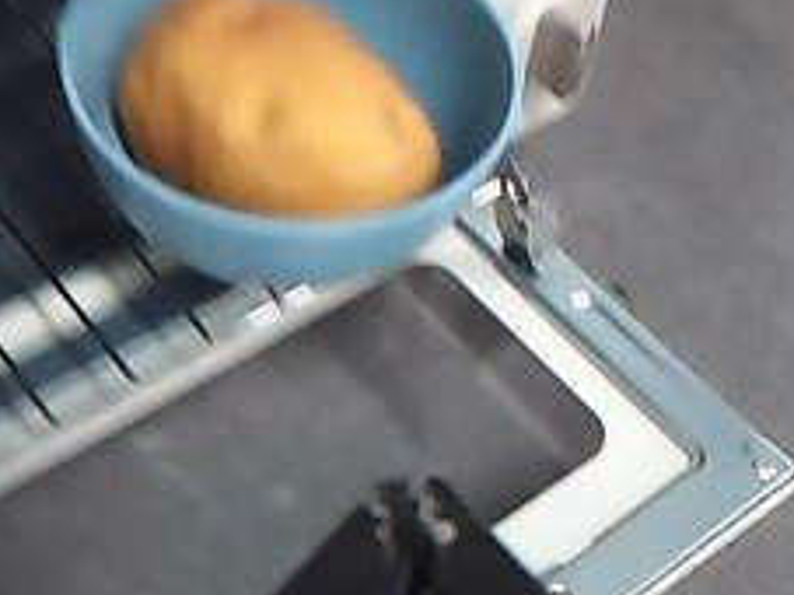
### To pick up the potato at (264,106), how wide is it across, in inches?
~3.4 inches.

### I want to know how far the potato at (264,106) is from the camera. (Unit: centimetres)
~40.7 centimetres.

